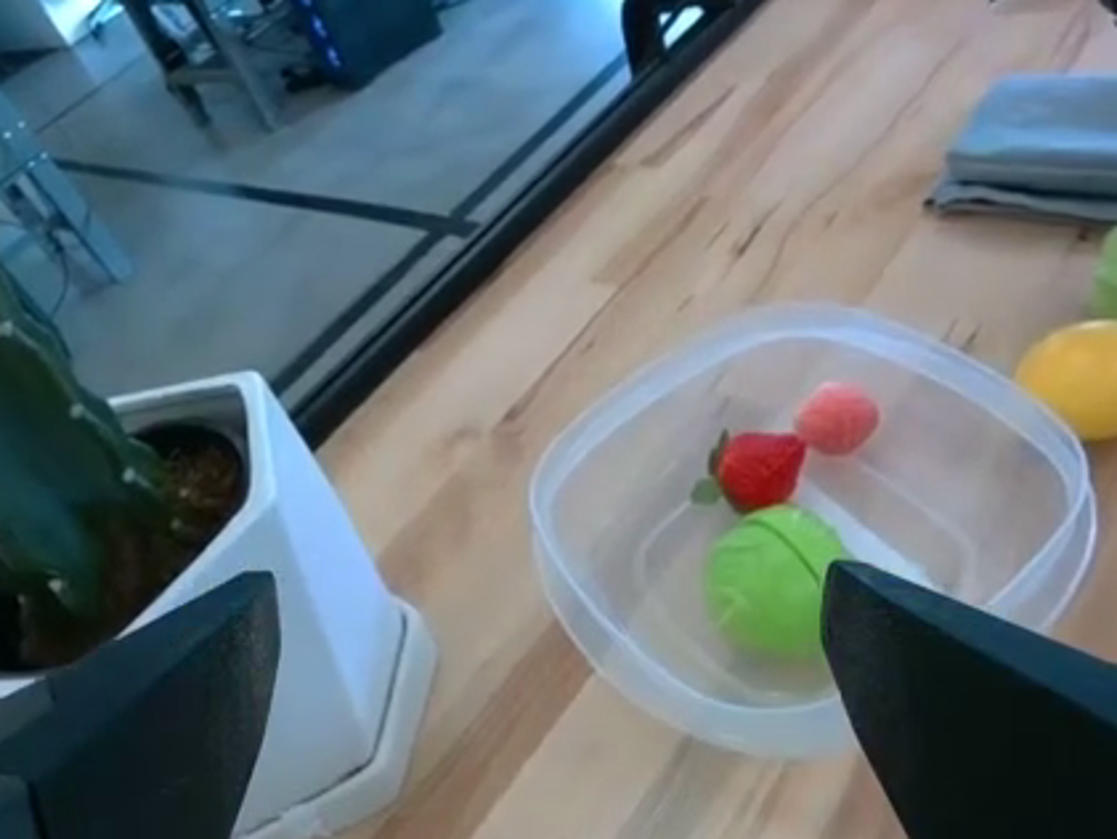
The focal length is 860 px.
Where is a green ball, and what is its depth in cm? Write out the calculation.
Pixel: (773, 553)
Edges: (752, 648), (790, 504)
Size in pixels = √((790 - 752)² + (648 - 504)²) = 149 px
Physical size ≈ 5.2 cm
Distance from the camera = focal length · physical size / size in pixels = 860 · 5.2 / 149 = 30.0 cm
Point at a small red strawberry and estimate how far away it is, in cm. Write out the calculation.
Pixel: (757, 460)
Edges: (709, 457), (796, 481)
Size in pixels = √((796 - 709)² + (481 - 457)²) = 90 px
Physical size ≈ 3.5 cm
Distance from the camera = focal length · physical size / size in pixels = 860 · 3.5 / 90 = 33.4 cm
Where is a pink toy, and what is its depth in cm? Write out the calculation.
Pixel: (839, 410)
Edges: (813, 395), (861, 444)
Size in pixels = √((861 - 813)² + (444 - 395)²) = 69 px
Physical size ≈ 2.8 cm
Distance from the camera = focal length · physical size / size in pixels = 860 · 2.8 / 69 = 34.9 cm
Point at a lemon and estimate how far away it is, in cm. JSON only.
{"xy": [1099, 367], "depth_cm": 30.6}
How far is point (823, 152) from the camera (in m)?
0.519
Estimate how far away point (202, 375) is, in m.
2.488
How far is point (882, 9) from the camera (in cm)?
61.3
